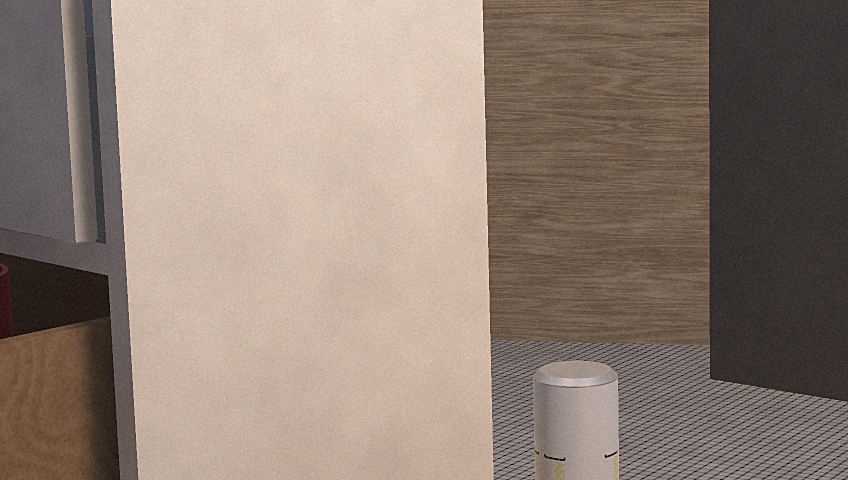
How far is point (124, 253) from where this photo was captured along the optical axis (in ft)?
2.888

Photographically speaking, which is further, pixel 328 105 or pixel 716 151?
pixel 716 151

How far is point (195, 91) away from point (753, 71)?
36.7cm

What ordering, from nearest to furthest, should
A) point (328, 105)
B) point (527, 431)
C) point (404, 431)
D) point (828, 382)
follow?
1. point (328, 105)
2. point (404, 431)
3. point (828, 382)
4. point (527, 431)

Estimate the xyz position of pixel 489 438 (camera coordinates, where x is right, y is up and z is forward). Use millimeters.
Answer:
(36, -108, 1065)

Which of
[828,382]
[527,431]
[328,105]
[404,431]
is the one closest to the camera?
[328,105]

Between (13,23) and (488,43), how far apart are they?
3.564 metres

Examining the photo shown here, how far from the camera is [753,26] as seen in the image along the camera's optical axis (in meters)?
1.111

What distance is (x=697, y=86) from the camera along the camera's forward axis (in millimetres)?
4338

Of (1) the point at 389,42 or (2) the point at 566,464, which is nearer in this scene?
(1) the point at 389,42

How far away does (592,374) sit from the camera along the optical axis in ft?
3.961

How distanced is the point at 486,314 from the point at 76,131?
0.272 m

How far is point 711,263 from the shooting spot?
3.789ft

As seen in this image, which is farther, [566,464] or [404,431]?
[566,464]

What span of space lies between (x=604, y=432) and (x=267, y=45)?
15.69 inches

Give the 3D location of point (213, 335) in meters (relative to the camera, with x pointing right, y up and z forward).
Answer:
(-0.099, -0.045, 0.921)

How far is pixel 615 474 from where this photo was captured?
1220mm

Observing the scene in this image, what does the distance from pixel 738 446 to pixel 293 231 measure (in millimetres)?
2812

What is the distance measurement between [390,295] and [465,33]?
0.468ft

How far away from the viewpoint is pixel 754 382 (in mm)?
1149

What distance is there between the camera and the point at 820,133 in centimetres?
109.4

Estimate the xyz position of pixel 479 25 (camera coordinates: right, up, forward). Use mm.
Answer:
(29, 113, 1023)

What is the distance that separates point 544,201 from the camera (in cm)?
446.6
